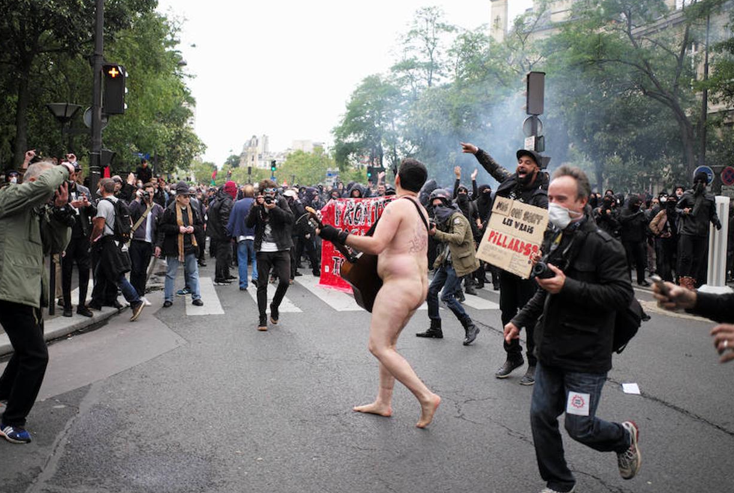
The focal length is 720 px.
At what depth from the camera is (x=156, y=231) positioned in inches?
457

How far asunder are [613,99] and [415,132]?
18.3 meters

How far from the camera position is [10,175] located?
1451 centimetres

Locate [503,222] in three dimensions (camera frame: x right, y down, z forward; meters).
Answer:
(0.94, -0.16, 4.99)

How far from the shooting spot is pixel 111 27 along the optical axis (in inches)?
850

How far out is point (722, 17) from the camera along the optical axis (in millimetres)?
42655

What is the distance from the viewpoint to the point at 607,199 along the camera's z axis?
51.2 feet

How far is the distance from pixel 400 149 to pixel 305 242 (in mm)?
46148

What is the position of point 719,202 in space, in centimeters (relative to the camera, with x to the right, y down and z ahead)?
(662, -83, 1356)

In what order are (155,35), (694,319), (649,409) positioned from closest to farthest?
1. (649,409)
2. (694,319)
3. (155,35)

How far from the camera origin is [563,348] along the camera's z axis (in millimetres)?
3741

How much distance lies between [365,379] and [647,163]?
3576 centimetres

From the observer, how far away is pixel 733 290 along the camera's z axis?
48.7 ft

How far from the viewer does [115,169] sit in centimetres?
3490

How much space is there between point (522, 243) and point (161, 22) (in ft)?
80.5

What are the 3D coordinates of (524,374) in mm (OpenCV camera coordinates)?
(1530, 1242, 7014)

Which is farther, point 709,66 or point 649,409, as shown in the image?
point 709,66

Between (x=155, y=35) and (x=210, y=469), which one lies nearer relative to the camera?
(x=210, y=469)

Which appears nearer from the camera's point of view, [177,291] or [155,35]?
[177,291]

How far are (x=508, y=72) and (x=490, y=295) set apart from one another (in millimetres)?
33829

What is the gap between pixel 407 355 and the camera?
7.82 meters

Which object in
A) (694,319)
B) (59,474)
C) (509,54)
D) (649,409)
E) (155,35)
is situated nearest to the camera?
(59,474)

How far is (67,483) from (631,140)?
3660 centimetres
